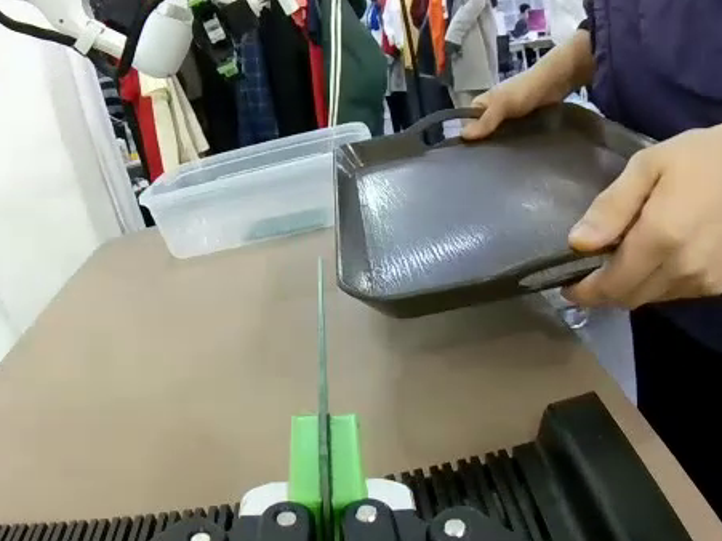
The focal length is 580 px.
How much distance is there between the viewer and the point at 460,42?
9.699 feet

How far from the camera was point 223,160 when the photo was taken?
0.89 m

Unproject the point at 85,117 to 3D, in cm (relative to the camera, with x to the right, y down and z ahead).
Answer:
(-100.3, -57.2, 190.3)

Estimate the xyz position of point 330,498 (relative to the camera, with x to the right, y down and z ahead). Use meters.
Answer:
(-0.006, 0.052, 0.125)

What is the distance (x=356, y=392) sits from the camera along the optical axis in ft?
1.36

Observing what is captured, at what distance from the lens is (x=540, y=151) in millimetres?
539

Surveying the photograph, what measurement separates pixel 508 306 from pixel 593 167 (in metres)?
0.14

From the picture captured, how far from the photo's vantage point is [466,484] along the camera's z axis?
0.969ft

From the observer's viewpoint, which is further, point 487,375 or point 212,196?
point 212,196

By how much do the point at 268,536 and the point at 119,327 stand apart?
22.57 inches

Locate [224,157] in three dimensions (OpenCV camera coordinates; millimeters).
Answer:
(-215, -181, 891)

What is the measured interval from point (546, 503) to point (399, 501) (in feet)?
0.57

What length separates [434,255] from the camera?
0.41 metres

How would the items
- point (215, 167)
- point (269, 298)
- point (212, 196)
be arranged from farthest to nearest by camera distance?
point (215, 167) > point (212, 196) > point (269, 298)

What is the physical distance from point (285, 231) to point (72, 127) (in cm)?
143.4

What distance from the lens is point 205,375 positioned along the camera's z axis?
1.574ft

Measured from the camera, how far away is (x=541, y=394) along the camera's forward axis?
0.37 metres

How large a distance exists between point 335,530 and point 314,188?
637 millimetres

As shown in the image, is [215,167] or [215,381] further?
[215,167]

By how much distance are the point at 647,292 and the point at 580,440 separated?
86 millimetres

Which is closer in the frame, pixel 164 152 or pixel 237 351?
pixel 237 351

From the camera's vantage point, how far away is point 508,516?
0.872ft

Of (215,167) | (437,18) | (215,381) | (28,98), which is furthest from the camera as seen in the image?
(437,18)
